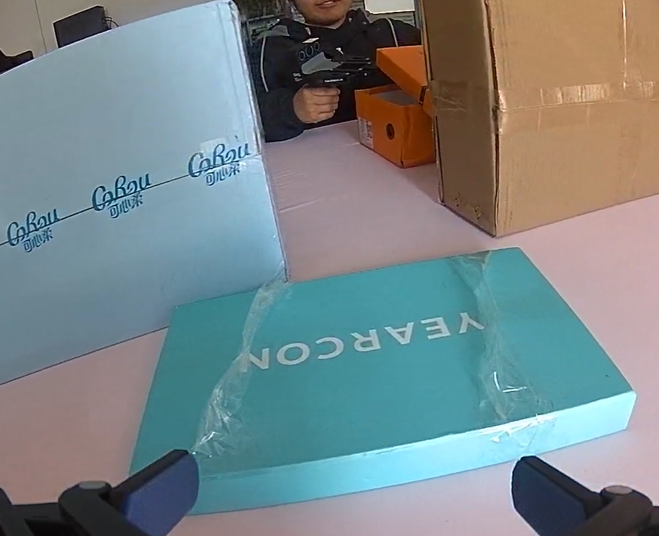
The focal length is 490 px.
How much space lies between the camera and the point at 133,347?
435 mm

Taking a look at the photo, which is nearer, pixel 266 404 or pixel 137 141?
pixel 266 404

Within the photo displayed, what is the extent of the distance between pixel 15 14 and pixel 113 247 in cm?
408.5

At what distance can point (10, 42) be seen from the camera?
3081mm

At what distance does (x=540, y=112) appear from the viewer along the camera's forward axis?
45.0 cm

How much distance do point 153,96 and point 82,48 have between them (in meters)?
0.07

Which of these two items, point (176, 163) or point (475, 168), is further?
point (475, 168)

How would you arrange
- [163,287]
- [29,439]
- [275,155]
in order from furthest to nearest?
1. [275,155]
2. [163,287]
3. [29,439]

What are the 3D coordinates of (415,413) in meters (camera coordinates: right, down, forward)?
(0.049, 0.082, 0.268)

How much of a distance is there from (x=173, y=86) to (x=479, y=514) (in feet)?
1.22

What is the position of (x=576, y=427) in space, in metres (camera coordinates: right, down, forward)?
(0.146, 0.090, 0.253)

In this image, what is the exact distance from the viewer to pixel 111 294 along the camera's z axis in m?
0.42

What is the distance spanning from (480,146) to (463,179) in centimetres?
6.5

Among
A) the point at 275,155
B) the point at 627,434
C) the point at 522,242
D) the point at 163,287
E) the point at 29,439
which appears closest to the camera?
the point at 627,434

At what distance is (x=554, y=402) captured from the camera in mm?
254

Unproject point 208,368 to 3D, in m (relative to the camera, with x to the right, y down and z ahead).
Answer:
(-0.086, 0.069, 0.338)

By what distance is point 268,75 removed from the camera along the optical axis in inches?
38.85

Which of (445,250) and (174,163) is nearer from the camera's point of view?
(174,163)

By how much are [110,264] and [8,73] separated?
0.640 feet

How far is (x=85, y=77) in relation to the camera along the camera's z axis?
338 mm

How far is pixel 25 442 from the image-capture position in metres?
0.34

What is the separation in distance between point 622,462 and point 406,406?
13.9cm

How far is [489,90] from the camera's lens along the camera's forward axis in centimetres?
43.2
